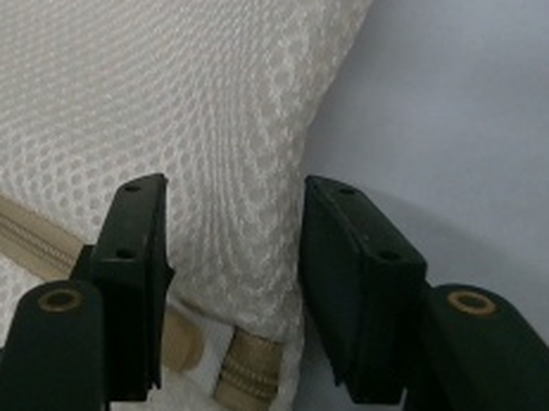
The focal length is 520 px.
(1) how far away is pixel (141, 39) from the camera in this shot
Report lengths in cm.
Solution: 15.8
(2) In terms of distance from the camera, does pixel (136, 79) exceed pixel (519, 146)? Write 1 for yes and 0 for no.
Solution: 1
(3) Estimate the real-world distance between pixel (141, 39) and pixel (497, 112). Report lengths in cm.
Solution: 10.2
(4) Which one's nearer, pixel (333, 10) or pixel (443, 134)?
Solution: pixel (333, 10)
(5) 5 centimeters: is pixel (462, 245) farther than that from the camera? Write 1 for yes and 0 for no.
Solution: 1
